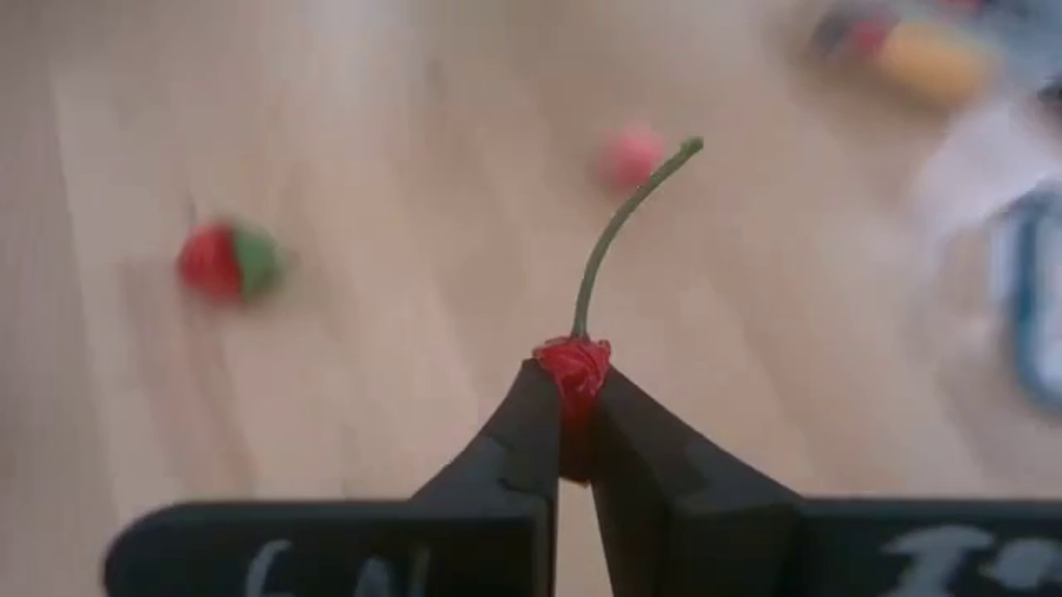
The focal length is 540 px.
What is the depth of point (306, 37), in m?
0.316
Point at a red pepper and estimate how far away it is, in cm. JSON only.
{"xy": [573, 357], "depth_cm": 9.7}
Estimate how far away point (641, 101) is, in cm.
34.9
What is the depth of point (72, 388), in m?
0.212
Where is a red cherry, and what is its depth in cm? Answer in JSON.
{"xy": [208, 267], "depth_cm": 21.8}
